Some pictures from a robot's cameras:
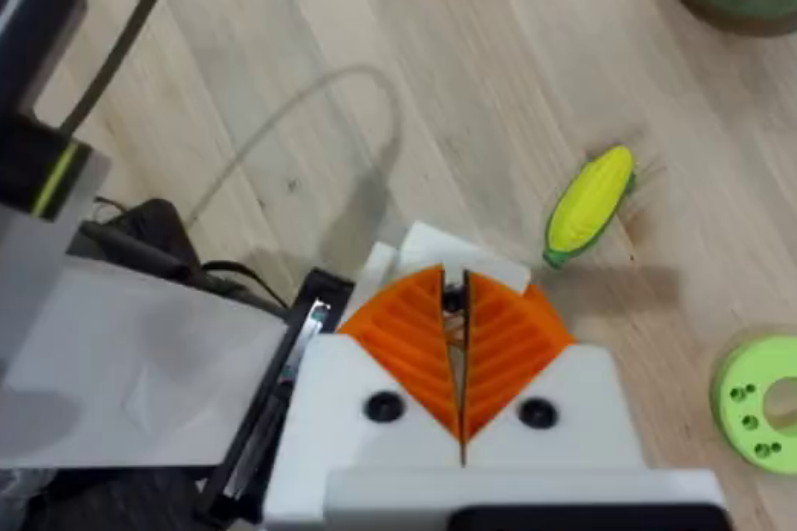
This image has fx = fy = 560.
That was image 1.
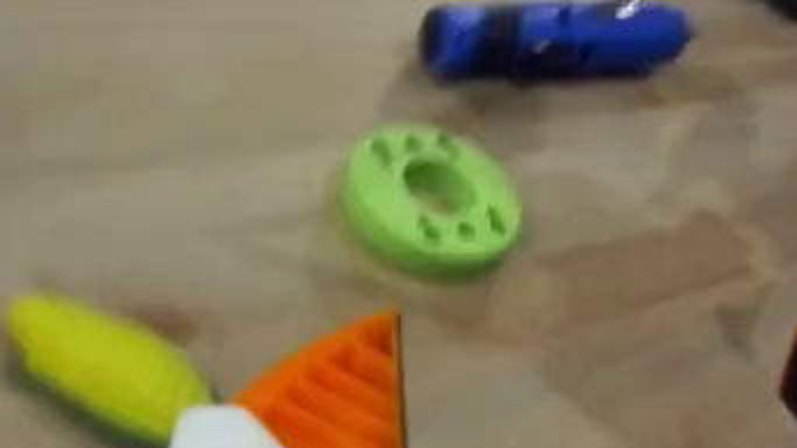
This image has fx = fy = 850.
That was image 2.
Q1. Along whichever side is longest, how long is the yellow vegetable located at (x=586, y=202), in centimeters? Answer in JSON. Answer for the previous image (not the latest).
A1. {"value_cm": 9.5}

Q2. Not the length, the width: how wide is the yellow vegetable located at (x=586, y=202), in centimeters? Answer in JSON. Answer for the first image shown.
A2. {"value_cm": 3.7}

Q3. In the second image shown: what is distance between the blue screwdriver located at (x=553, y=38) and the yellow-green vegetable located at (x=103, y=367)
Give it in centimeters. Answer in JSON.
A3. {"value_cm": 33.6}

